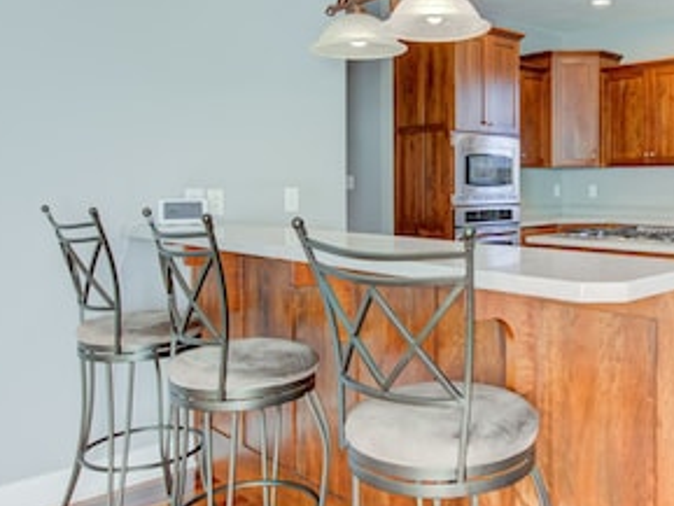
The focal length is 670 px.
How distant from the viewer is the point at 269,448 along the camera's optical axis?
2.66 m

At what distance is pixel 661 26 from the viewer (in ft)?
18.2

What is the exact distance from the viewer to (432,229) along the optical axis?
196 inches

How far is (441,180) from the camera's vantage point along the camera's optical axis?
487 cm

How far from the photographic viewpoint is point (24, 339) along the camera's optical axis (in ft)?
9.14

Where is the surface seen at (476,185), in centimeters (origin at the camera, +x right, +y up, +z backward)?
(108, 52, -493)

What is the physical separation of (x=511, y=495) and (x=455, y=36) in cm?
159

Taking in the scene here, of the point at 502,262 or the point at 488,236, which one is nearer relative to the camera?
the point at 502,262

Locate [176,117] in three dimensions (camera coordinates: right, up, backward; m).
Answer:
(-0.67, 0.60, -3.00)

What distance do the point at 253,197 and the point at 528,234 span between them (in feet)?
10.3

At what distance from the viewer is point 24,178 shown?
8.94 feet

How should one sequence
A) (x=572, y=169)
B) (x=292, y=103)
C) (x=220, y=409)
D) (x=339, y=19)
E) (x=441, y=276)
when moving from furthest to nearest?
1. (x=572, y=169)
2. (x=292, y=103)
3. (x=339, y=19)
4. (x=220, y=409)
5. (x=441, y=276)

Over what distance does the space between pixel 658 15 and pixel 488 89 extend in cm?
200

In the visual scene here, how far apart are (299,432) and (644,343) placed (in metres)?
1.46

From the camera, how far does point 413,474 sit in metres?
1.33

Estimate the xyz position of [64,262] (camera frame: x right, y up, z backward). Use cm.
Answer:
(-102, -2, -280)

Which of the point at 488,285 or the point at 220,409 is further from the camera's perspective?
the point at 220,409

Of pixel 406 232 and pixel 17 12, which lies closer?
pixel 17 12

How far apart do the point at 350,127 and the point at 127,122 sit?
8.49 ft

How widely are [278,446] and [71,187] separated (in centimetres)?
128

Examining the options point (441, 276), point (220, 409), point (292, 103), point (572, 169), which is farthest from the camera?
point (572, 169)

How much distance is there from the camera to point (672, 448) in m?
1.32

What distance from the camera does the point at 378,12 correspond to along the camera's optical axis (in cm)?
517
